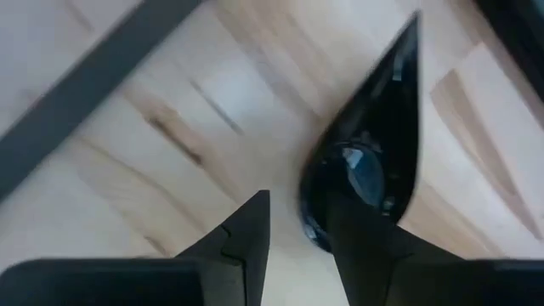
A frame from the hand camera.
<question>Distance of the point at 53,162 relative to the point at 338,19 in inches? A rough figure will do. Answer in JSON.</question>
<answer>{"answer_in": 5}</answer>
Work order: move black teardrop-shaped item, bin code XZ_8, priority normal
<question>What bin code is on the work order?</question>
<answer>Bin code XZ_8</answer>
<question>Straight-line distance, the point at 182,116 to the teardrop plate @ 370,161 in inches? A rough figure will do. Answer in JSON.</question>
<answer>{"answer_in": 3}</answer>
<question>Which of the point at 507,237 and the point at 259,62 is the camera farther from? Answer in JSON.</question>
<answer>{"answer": "point at 507,237"}</answer>
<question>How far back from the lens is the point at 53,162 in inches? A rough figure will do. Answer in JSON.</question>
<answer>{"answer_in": 4}</answer>
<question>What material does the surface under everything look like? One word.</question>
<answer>Wood</answer>
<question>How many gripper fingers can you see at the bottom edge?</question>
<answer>There are two gripper fingers.</answer>
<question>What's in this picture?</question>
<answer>A wrist-camera view of a shiny black teardrop-shaped object on a pale wood-grain surface, with dark gripper fingers at the bottom and a dark strip at upper left.</answer>
